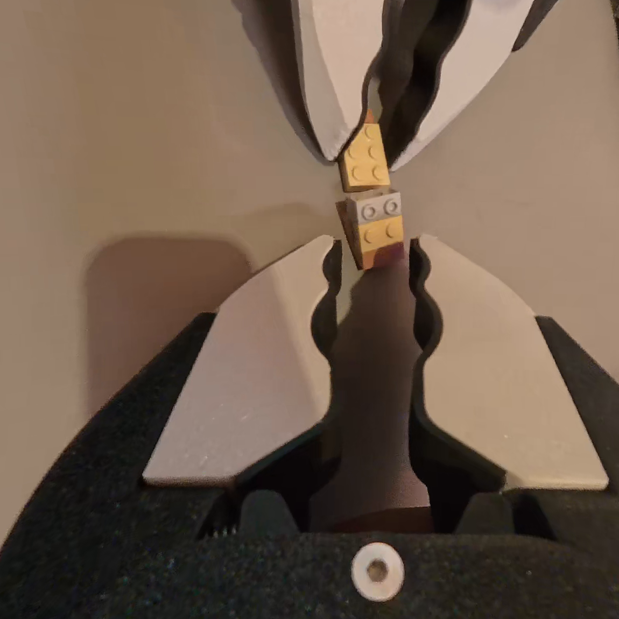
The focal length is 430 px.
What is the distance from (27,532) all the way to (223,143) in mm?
124

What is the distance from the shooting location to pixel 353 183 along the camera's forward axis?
0.149 metres

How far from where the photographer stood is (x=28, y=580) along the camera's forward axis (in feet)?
0.200

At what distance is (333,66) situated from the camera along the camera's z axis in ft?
0.393

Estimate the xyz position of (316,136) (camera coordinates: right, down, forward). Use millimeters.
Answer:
(4, -60, 143)

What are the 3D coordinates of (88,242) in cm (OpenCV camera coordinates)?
(-6.5, -2.2, 14.3)

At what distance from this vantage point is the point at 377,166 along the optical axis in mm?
150

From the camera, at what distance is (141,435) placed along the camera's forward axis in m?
0.076

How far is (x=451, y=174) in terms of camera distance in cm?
16.4

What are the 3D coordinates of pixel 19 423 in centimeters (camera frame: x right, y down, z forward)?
(-7.6, 2.9, 13.5)

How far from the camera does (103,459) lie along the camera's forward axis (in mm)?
73

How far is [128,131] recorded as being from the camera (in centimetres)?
14.9

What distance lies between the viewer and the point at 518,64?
6.92 inches

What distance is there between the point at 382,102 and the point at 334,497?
0.473ft
